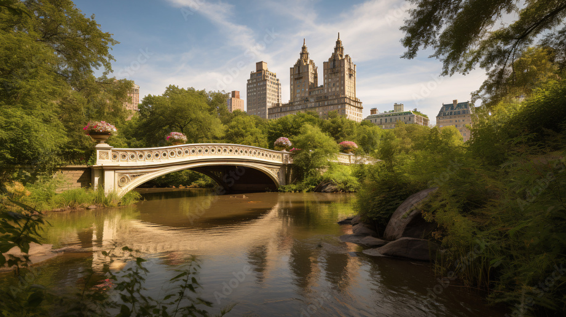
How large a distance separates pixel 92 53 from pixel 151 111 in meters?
15.0

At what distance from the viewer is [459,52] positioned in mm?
9004

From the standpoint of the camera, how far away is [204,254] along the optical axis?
695 centimetres

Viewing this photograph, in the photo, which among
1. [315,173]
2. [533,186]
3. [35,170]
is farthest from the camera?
[315,173]

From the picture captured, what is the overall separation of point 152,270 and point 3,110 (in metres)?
9.88

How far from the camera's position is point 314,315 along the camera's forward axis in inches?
164

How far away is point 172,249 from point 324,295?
416 cm

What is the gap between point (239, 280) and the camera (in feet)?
17.6

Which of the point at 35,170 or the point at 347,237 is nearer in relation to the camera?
the point at 35,170

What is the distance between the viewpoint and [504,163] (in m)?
4.79

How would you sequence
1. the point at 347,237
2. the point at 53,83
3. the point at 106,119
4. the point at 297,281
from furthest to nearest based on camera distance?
the point at 106,119 > the point at 53,83 > the point at 347,237 > the point at 297,281

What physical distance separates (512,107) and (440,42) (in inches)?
115

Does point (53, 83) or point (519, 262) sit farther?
point (53, 83)

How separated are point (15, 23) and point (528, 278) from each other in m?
20.2

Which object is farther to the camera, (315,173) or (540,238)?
(315,173)

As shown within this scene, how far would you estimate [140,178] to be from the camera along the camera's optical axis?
15482 millimetres

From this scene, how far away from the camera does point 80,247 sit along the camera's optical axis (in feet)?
23.9

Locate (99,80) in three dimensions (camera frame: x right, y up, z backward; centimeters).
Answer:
(-1231, 526, -2057)

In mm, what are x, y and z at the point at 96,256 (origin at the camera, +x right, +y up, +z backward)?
(-3933, -2060, -6497)

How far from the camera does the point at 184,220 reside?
11.5 m

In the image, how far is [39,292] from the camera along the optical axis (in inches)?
71.1

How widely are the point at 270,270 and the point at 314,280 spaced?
930mm

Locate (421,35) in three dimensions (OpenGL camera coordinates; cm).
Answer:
(410, 366, -922)
